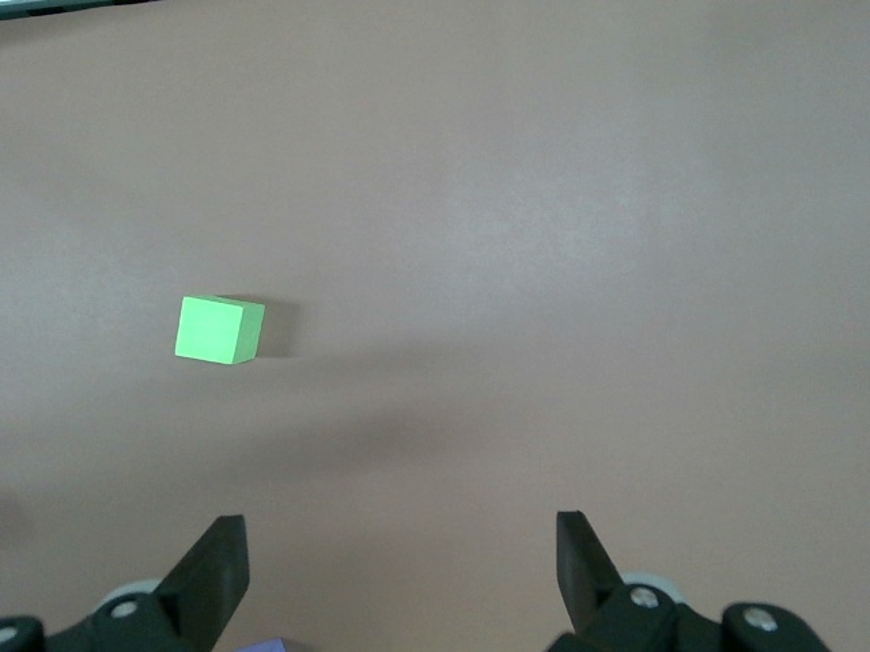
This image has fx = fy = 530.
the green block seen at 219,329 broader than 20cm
No.
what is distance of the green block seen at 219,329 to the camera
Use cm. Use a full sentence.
The depth at the green block seen at 219,329 is 49.9cm.
